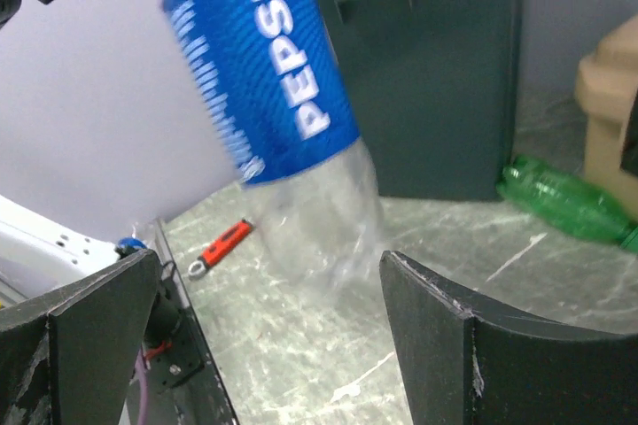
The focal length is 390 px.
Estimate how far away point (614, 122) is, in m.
0.367
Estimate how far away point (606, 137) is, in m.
0.390
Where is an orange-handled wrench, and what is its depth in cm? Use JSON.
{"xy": [218, 250], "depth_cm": 65.1}
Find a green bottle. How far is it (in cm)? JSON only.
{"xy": [571, 203], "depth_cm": 43.8}
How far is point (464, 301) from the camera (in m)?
0.090
